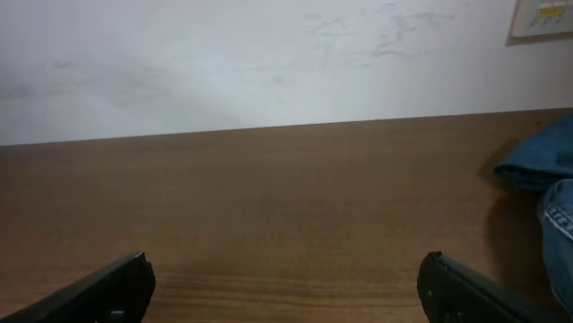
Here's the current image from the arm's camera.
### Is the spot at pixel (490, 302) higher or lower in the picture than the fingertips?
The spot at pixel (490, 302) is lower in the picture.

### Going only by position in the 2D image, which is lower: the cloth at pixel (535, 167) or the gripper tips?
In the 2D image, the gripper tips appear lower than the cloth at pixel (535, 167).

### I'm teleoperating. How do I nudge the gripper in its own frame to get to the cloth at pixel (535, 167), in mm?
It's 289 mm right, 74 mm down and 228 mm forward in the gripper's frame.

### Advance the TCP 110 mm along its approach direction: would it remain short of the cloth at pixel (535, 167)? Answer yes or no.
yes

